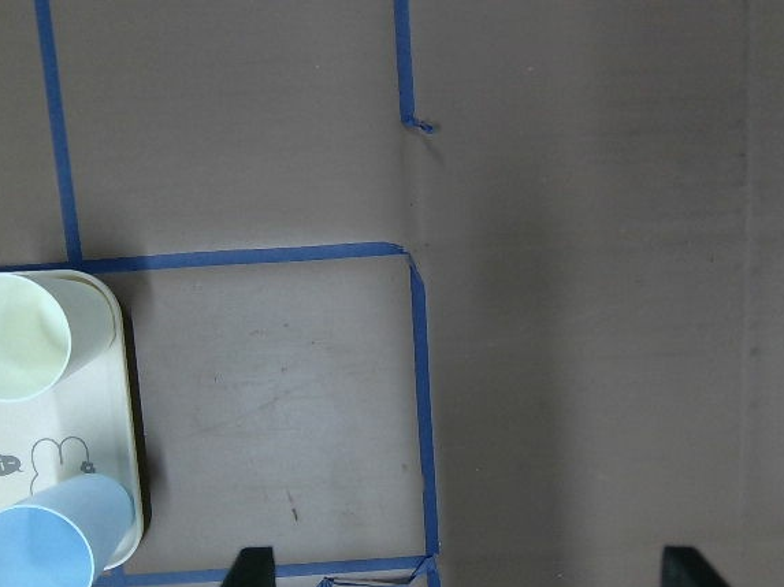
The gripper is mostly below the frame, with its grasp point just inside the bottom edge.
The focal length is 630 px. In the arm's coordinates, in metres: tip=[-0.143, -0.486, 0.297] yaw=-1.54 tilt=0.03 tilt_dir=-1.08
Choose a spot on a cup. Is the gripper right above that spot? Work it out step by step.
Cup: pixel (52, 543)
Going straight down, the gripper lands at: (433, 368)
Gap right in the picture ≈ -0.276 m
Gap up in the picture ≈ -0.118 m
Picture right, in the arm's axes = (cos(yaw), sin(yaw)) = (cos(-1.54), sin(-1.54)) = (0.031, -1.000)
Picture up, in the arm's axes = (-sin(yaw), cos(yaw)) = (1.000, 0.031)
Move = gap right × picture right + gap up × picture up = -0.276 × (0.031, -1.000) + (-0.118) × (1.000, 0.031) = (-0.127, 0.272) m
New position = tip + move = (-0.143, -0.486) + (-0.127, 0.272) = (-0.270, -0.214) m
Distance to move = √((-0.127)² + 0.272²) = 0.300 m
Lined up (within 0.02 m)? 0.300 ≥ 0.02, so no
